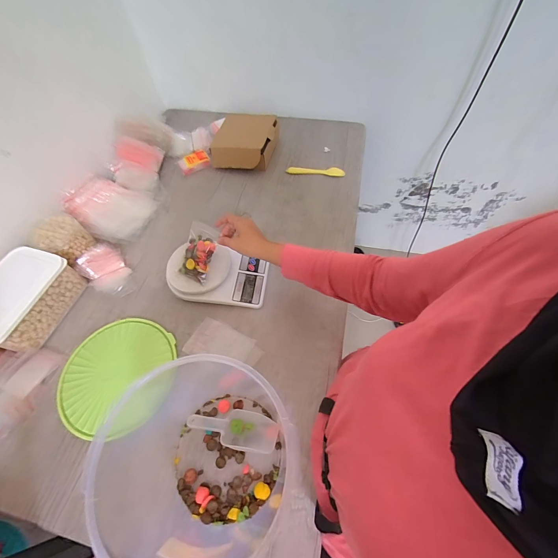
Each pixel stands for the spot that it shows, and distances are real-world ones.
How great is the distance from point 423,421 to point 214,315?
1.390 ft

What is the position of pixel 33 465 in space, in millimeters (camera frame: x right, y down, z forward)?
(-403, 306, 452)

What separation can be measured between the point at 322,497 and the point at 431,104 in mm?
1014

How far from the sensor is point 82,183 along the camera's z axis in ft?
2.249

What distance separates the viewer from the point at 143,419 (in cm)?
44.2

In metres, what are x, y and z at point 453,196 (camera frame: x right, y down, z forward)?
(0.682, -0.323, 1.075)

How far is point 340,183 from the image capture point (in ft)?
2.456

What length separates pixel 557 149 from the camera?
873mm

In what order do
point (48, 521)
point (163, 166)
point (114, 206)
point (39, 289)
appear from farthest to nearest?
point (163, 166), point (114, 206), point (39, 289), point (48, 521)

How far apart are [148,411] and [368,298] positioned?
39.4 cm

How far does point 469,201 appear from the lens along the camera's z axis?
1081 millimetres

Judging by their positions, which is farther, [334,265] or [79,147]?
[79,147]

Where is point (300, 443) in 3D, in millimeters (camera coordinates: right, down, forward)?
(34, 263, 440)

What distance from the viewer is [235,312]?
1.827 feet

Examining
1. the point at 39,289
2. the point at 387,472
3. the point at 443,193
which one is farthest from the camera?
the point at 443,193

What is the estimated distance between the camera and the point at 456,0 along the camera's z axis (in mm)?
480

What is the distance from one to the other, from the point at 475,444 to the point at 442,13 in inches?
27.45

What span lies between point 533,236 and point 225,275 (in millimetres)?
468

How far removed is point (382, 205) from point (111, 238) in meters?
1.019

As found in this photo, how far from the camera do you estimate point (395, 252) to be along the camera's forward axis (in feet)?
4.771

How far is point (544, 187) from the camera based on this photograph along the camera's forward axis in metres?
0.981

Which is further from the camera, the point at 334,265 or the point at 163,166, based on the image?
the point at 163,166

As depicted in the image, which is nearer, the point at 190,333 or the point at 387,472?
the point at 387,472
